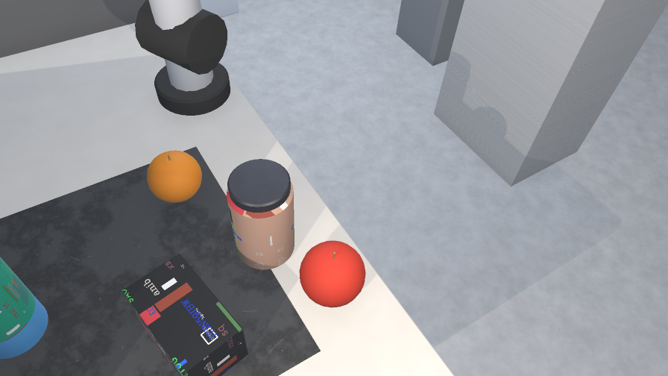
Point (32, 277) and the box at (186, 320): which of them is farther from the lens? Tell me briefly.
Answer:
Farther: point (32, 277)
does point (198, 188) exceed 10 in in distance from the camera
True or false?
Answer:
true
At what distance from the camera does the jar at (262, 212) appear? Roughly is fine. Tell me briefly.
Answer:
About 23 in.
